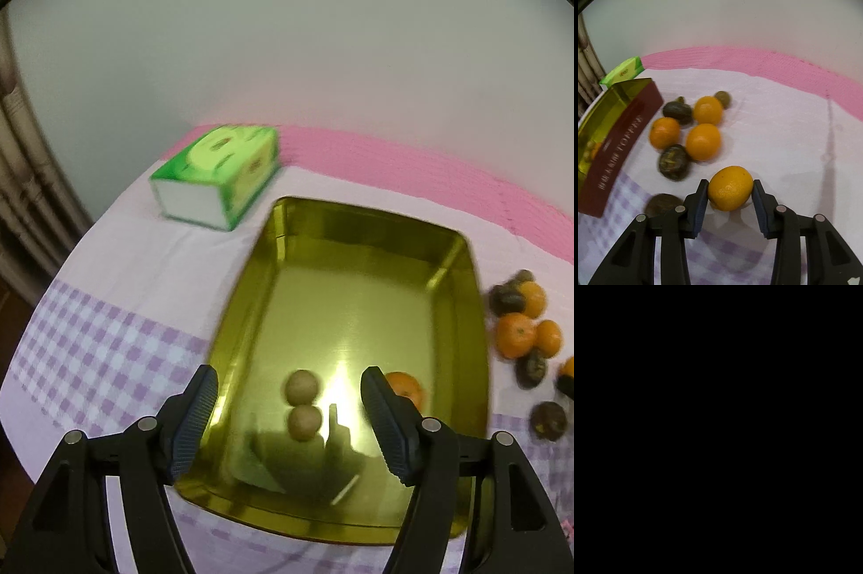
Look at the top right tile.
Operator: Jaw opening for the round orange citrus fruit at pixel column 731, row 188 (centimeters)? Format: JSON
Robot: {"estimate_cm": 3.9}
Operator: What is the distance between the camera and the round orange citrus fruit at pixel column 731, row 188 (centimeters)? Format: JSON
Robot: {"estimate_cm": 9.6}
